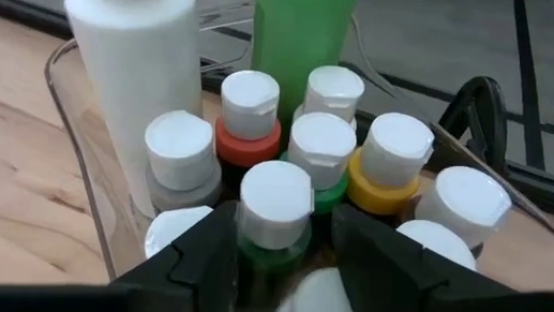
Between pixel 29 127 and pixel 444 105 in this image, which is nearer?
pixel 29 127

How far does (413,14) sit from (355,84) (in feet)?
8.20

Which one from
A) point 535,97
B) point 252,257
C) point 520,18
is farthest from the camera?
point 520,18

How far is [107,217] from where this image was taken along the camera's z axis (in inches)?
8.65

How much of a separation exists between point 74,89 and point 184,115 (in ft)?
0.70

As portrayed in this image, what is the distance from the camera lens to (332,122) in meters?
0.15

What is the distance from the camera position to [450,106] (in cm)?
33.7

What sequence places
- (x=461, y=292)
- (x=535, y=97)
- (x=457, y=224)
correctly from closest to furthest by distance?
(x=461, y=292), (x=457, y=224), (x=535, y=97)

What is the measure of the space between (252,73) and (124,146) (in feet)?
0.23

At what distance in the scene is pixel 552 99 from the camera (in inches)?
73.32

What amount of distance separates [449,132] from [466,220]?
0.737ft

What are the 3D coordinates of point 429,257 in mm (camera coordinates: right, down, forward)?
(30, 20, 72)

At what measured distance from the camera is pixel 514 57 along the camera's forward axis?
6.890 ft

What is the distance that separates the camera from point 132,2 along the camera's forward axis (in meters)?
0.12

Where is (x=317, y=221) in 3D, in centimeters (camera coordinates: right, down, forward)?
(1.8, 2.9, 15.6)

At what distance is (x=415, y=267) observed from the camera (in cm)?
6.7

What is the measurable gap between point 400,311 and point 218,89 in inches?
10.40

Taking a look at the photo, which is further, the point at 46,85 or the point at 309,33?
the point at 46,85

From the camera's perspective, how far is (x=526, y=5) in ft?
8.43

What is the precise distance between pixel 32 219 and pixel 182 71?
0.16 m

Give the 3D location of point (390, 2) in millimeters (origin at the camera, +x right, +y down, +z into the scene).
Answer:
(768, -1043, 2420)

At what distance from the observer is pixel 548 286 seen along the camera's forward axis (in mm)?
227

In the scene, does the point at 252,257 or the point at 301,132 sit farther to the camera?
the point at 301,132
